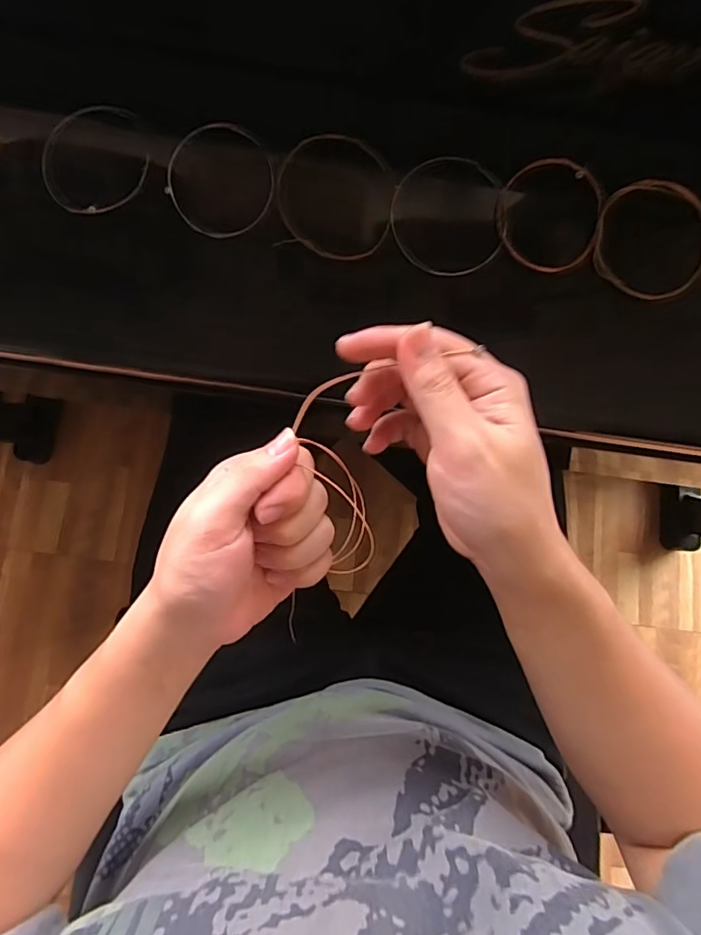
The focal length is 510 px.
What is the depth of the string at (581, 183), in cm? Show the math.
Edge pixels: (551, 157), (551, 274)
Real size: about 7.2 cm
Size in the image = 274 - 157 = 117 px
Distance = focal length * real size / size in the image = 510 * 7.2 / 117 = 31.4 cm
